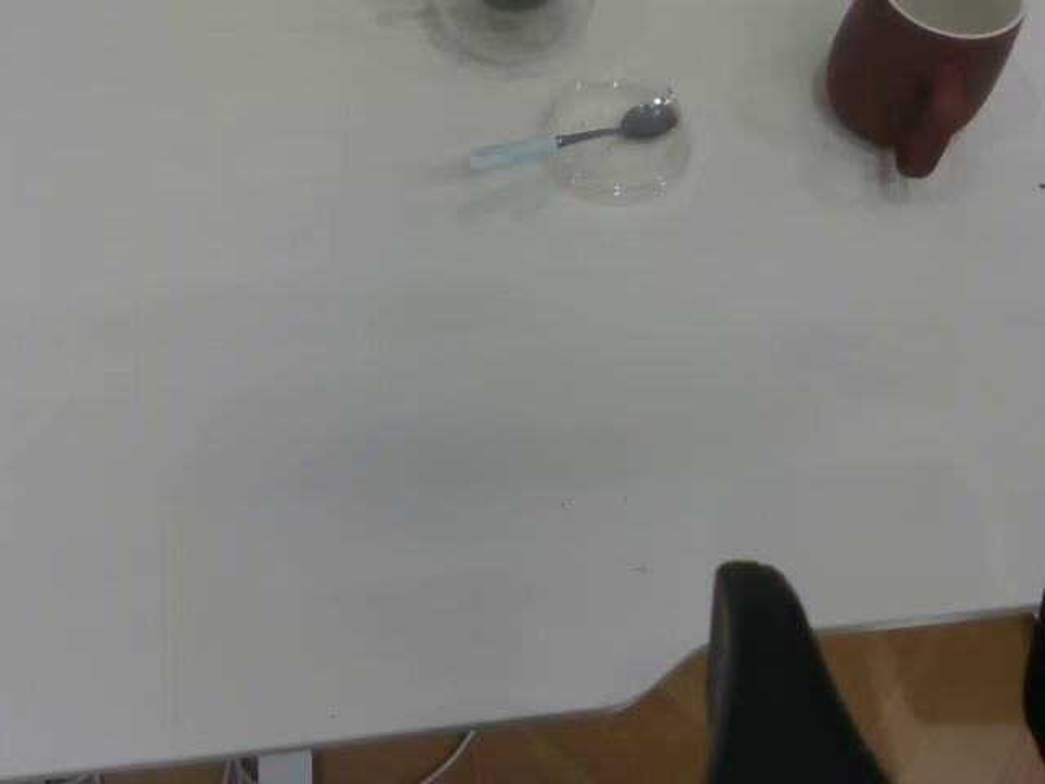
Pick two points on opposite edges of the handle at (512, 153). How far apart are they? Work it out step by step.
True span ≈ 5.3 cm
Endpoints: (469, 164), (557, 142)
Span in pixels = √((557 − 469)² + (164 − 142)²) = 91 px
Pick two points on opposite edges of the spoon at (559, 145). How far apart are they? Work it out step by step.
True span ≈ 12.4 cm
Endpoints: (472, 170), (675, 113)
Span in pixels = √((675 − 472)² + (170 − 113)²) = 211 px
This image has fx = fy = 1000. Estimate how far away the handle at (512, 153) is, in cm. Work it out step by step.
Distance from the camera = focal length × true span ÷ span in pixels = 1000 × 5.3 ÷ 91 = 58.2 cm
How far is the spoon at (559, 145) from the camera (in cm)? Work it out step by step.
Distance from the camera = focal length × true span ÷ span in pixels = 1000 × 12.4 ÷ 211 = 58.8 cm
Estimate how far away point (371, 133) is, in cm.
57.2
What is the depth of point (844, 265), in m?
0.548
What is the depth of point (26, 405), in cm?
49.2
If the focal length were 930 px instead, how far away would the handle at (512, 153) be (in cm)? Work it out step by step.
Distance from the camera = focal length × true span ÷ span in pixels = 930 × 5.3 ÷ 91 = 54.2 cm
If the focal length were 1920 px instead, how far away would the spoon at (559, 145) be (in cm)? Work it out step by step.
Distance from the camera = focal length × true span ÷ span in pixels = 1920 × 12.4 ÷ 211 = 112.8 cm
